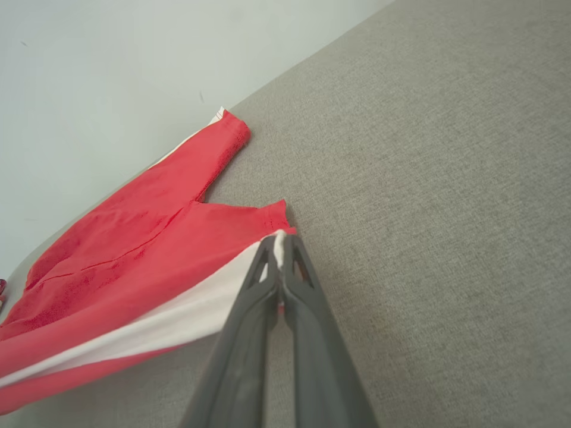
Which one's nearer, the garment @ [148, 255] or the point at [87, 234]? The garment @ [148, 255]
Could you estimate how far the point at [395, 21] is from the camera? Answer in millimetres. Roughly 340 mm
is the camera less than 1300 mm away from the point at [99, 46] Yes
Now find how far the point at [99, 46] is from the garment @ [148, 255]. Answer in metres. Roughly 0.471 m
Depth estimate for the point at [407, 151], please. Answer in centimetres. Roughly 20.6 cm
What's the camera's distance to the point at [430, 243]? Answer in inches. Roughly 6.4 in
